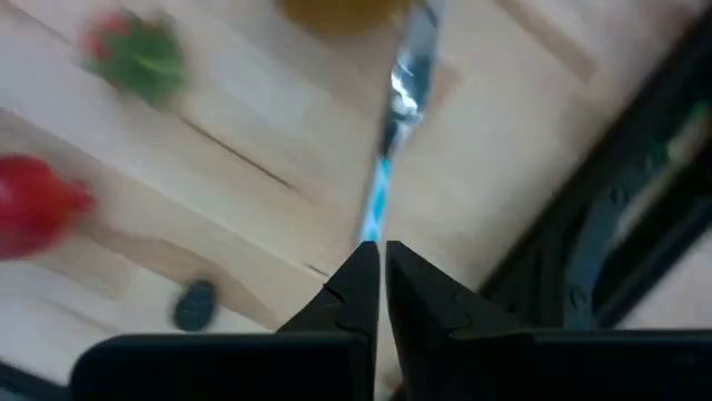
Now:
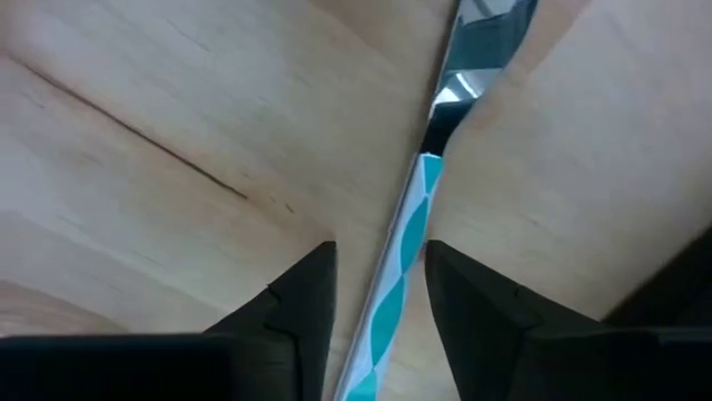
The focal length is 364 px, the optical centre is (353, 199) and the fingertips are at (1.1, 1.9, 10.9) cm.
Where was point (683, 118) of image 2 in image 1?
[523, 132]
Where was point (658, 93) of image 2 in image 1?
[507, 119]
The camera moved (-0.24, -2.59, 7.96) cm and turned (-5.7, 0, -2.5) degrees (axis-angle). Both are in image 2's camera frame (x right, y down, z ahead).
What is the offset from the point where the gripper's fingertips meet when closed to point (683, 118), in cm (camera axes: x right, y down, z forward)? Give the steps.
Match in image 1: (523, 132)
Lens distortion: small
Without the rotation = (523, 132) rotated by (5.7, 0, 2.5) degrees = (530, 101)
Parallax in x = 530 - 683 = -153 px
Pixels from centre = 530 - 353 = 177 px
Depth = (focal length · move right - pixels from centre · move ahead) / parallax = (364 · (-0.24) - 177 · 7.96) / (-153) = (-87.36 - 1408.92) / (-153) = -1496.28 / (-153) = 9.8 cm
Right of the camera = (x - centre x) · depth / focal length = (683 - 353) · 9.8 / 364 = 8.9 cm
Down from the camera = (y - centre y) · depth / focal length = (118 - 199) · 9.8 / 364 = -2.2 cm
From the fingertips = (right, down, depth) - fingertips = (8.9, -2.2, 9.8) - (1.1, 1.9, 10.9) = (7.8, -4.1, -1.1) cm
Is that point where the fingertips would close? no
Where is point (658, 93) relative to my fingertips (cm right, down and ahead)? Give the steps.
Match in image 1: (507, 119)
Lens distortion: small
Without the rotation = (507, 119) rotated by (5.7, 0, 2.5) degrees = (515, 87)
Parallax in x = 515 - 658 = -143 px
Pixels from centre = 515 - 353 = 162 px
Depth = (focal length · move right - pixels from centre · move ahead) / parallax = (364 · (-0.24) - 162 · 7.96) / (-143) = (-87.36 - 1289.52) / (-143) = -1376.88 / (-143) = 9.6 cm
Right of the camera = (x - centre x) · depth / focal length = (658 - 353) · 9.6 / 364 = 8.0 cm
Down from the camera = (y - centre y) · depth / focal length = (93 - 199) · 9.6 / 364 = -2.8 cm
From the fingertips = (right, down, depth) - fingertips = (8.0, -2.8, 9.6) - (1.1, 1.9, 10.9) = (6.9, -4.7, -1.3) cm
Is that point where the fingertips would close? no
